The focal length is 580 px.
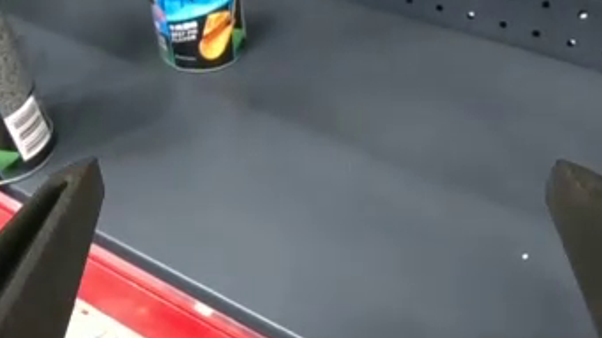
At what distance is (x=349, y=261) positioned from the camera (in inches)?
12.17

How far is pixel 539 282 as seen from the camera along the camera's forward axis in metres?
0.303

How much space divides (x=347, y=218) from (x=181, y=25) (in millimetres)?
177

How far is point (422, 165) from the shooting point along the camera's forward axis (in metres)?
0.361

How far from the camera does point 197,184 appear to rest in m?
0.345

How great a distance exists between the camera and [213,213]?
331mm

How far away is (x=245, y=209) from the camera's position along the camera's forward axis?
1.091ft

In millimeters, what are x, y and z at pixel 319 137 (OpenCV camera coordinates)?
(11, -20, 377)

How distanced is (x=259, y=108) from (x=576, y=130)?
0.208 meters

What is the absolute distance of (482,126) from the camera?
1.273 ft

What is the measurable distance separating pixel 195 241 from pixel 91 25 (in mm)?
245

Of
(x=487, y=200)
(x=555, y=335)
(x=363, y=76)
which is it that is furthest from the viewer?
(x=363, y=76)

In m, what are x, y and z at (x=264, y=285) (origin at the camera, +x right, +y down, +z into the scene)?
(-0.019, 0.061, 0.297)

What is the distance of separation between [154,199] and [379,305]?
0.142 metres

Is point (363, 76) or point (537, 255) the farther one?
point (363, 76)

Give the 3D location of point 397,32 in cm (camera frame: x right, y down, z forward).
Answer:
(7.5, -10.6, 46.6)

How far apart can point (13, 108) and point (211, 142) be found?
117 mm

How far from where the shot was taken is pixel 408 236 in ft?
1.056

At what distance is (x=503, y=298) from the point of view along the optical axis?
0.296 meters

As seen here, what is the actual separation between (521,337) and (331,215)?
0.116 m

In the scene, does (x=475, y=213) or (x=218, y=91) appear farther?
(x=218, y=91)

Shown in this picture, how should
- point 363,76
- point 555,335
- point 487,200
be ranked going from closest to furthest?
point 555,335
point 487,200
point 363,76
